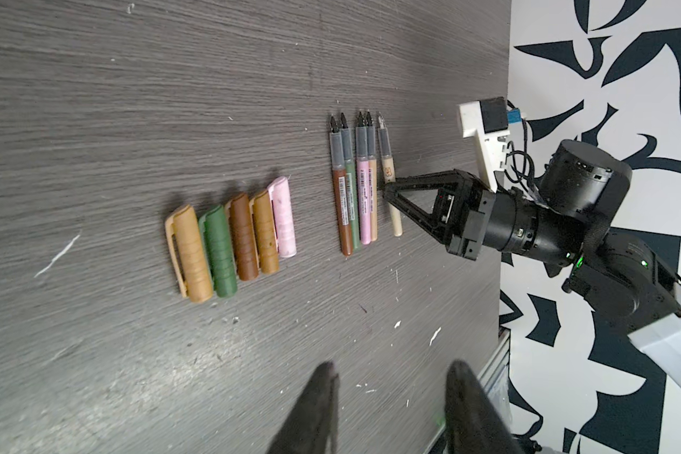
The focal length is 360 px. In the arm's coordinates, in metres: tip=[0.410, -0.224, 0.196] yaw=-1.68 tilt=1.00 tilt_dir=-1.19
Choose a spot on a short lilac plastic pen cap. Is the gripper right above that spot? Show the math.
Short lilac plastic pen cap: at (278, 189)
Spot straight below the gripper: (117, 265)
Error right in the image ≈ 0.099 m
Error up in the image ≈ 0.033 m
Image right, in the arm's axes = (cos(yaw), sin(yaw)) = (cos(-1.68), sin(-1.68)) = (-0.109, -0.994)
Image up, in the arm's axes = (-sin(yaw), cos(yaw)) = (0.994, -0.109)
Move = error right · image right + error up · image up = 0.099 · (-0.109, -0.994) + 0.033 · (0.994, -0.109) = (0.022, -0.102) m
Goal = tip + move = (0.410, -0.224) + (0.022, -0.102) = (0.432, -0.326) m
Length of the move = √(0.022² + (-0.102)²) = 0.104 m
Lined up (within 0.02 m)? 0.104 ≥ 0.02, so no
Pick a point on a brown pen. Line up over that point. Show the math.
Brown pen: at (335, 131)
Spot straight below the gripper: (117, 265)
Error right in the image ≈ 0.163 m
Error up in the image ≈ 0.077 m
Image right, in the arm's axes = (cos(yaw), sin(yaw)) = (cos(-1.68), sin(-1.68)) = (-0.109, -0.994)
Image up, in the arm's axes = (-sin(yaw), cos(yaw)) = (0.994, -0.109)
Move = error right · image right + error up · image up = 0.163 · (-0.109, -0.994) + 0.077 · (0.994, -0.109) = (0.059, -0.170) m
Goal = tip + move = (0.410, -0.224) + (0.059, -0.170) = (0.469, -0.394) m
Length of the move = √(0.059² + (-0.170)²) = 0.180 m
Lined up to begin with (within 0.02 m)? 0.180 ≥ 0.02, so no
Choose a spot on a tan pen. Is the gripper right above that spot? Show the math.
Tan pen: at (385, 142)
Spot straight below the gripper: (117, 265)
Error right in the image ≈ 0.240 m
Error up in the image ≈ 0.070 m
Image right, in the arm's axes = (cos(yaw), sin(yaw)) = (cos(-1.68), sin(-1.68)) = (-0.109, -0.994)
Image up, in the arm's axes = (-sin(yaw), cos(yaw)) = (0.994, -0.109)
Move = error right · image right + error up · image up = 0.240 · (-0.109, -0.994) + 0.070 · (0.994, -0.109) = (0.043, -0.246) m
Goal = tip + move = (0.410, -0.224) + (0.043, -0.246) = (0.453, -0.470) m
Length of the move = √(0.043² + (-0.246)²) = 0.250 m
Lined up (within 0.02 m)? 0.250 ≥ 0.02, so no
